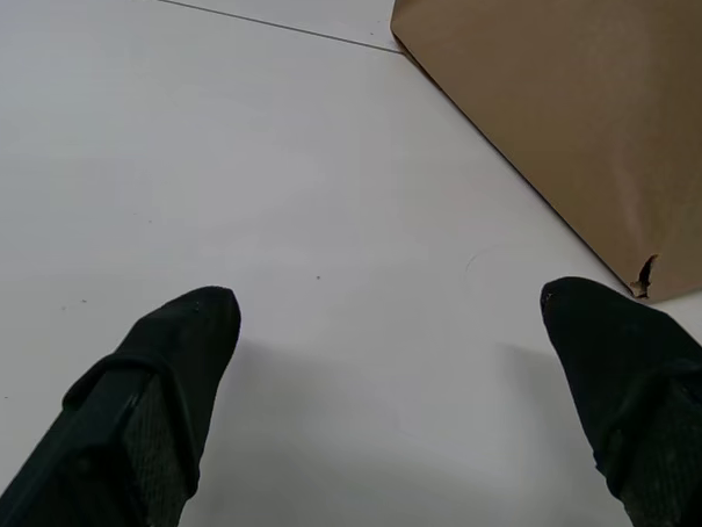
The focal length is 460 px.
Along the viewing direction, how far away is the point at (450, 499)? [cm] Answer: approximately 9.8 cm
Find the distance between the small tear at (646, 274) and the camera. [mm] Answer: approximately 141 mm
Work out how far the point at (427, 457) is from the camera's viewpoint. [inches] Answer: approximately 4.1 in
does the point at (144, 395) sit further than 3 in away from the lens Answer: no
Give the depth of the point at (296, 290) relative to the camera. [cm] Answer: approximately 13.0 cm
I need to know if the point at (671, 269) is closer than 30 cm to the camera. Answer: yes
